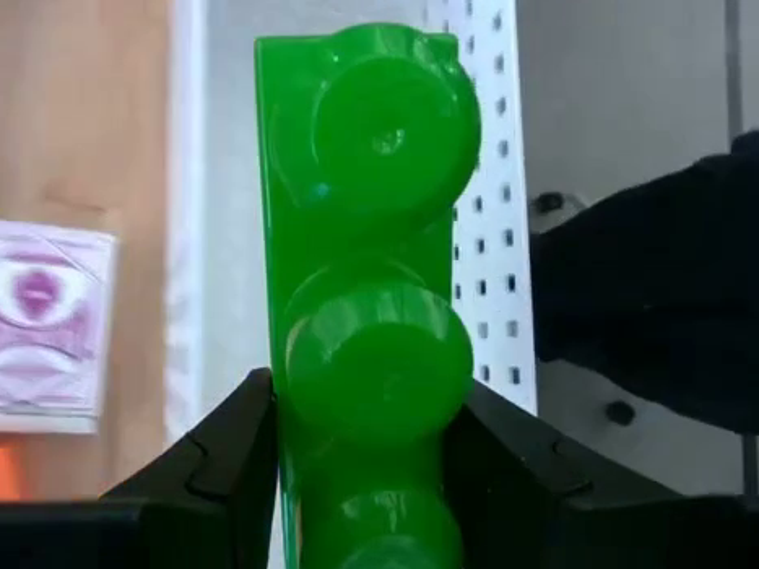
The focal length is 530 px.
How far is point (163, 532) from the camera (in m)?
0.041
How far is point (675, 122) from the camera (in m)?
1.398
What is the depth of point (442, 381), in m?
0.075
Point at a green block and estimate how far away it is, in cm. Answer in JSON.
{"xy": [372, 309], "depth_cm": 7.4}
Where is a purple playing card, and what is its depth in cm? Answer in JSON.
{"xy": [26, 325], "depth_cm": 24.7}
